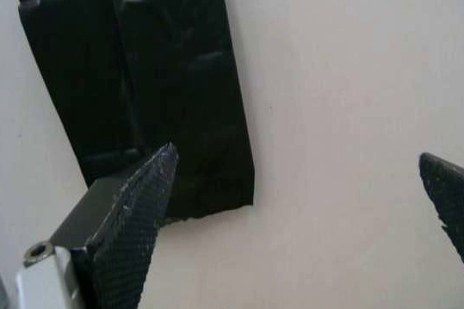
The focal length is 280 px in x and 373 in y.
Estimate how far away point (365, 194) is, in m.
0.54
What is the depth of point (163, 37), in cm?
44.3
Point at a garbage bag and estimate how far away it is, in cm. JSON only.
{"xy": [124, 21], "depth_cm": 43.0}
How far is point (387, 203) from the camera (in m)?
0.54
